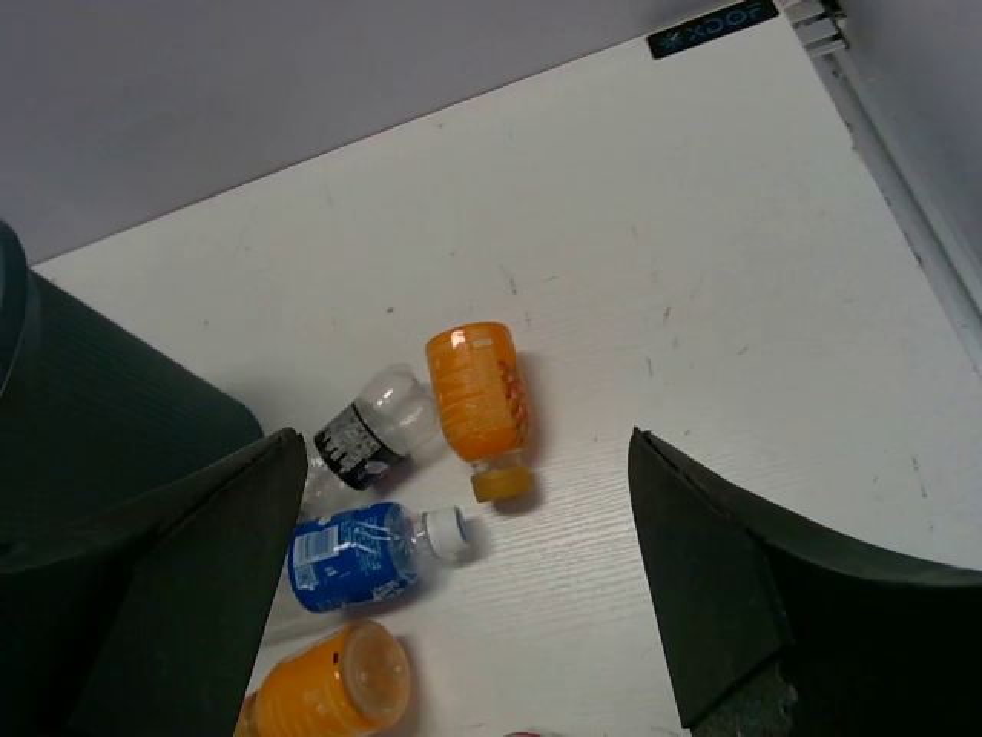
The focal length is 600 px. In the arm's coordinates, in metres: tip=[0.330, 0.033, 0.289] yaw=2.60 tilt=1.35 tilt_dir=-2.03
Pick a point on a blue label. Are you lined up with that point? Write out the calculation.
Blue label: pixel (349, 559)
Spot straight below the gripper: (624, 580)
Error right in the picture: about -0.165 m
Error up in the picture: about 0.010 m
Picture right, in the arm's axes = (cos(yaw), sin(yaw)) = (cos(2.60), sin(2.60)) = (-0.857, 0.516)
Picture up, in the arm's axes = (-sin(yaw), cos(yaw)) = (-0.516, -0.857)
Move = error right * picture right + error up * picture up = -0.165 * (-0.857, 0.516) + 0.010 * (-0.516, -0.857) = (0.136, -0.094) m
New position = tip + move = (0.330, 0.033) + (0.136, -0.094) = (0.466, -0.061) m
Distance to move = sqrt(0.136^2 + (-0.094)^2) = 0.165 m
Lined up (within 0.02 m)? 0.165 >= 0.02, so no
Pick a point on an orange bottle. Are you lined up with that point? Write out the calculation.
Orange bottle: pixel (479, 387)
Spot straight below the gripper: (624, 580)
Error right in the picture: about -0.075 m
Error up in the picture: about 0.116 m
Picture right, in the arm's axes = (cos(yaw), sin(yaw)) = (cos(2.60), sin(2.60)) = (-0.857, 0.516)
Picture up, in the arm's axes = (-sin(yaw), cos(yaw)) = (-0.516, -0.857)
Move = error right * picture right + error up * picture up = -0.075 * (-0.857, 0.516) + 0.116 * (-0.516, -0.857) = (0.004, -0.138) m
New position = tip + move = (0.330, 0.033) + (0.004, -0.138) = (0.334, -0.105) m
Distance to move = sqrt(0.004^2 + (-0.138)^2) = 0.138 m
Lined up (within 0.02 m)? 0.138 >= 0.02, so no
